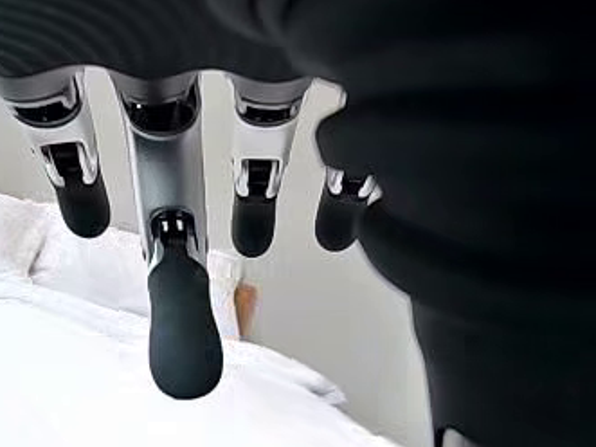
Q1. Given the surface at column 171, row 58 and the surface at column 168, row 242, return the one farther from the camera.
A1. The surface at column 168, row 242

Q2. Given the surface at column 445, row 433 and the surface at column 153, row 229, return the one farther from the camera.
A2. The surface at column 153, row 229

Q3. Given the surface at column 476, row 399 and the surface at column 159, row 71, return the one farther from the camera.
A3. The surface at column 159, row 71

